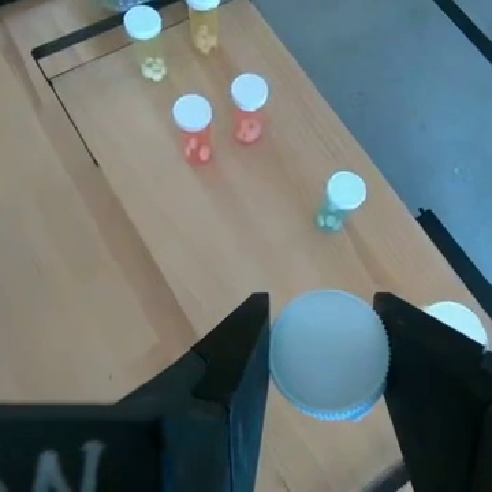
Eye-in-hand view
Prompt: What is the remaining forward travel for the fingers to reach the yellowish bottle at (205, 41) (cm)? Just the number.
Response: 32

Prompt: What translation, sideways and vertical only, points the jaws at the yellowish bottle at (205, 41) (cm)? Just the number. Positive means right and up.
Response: -7, 9

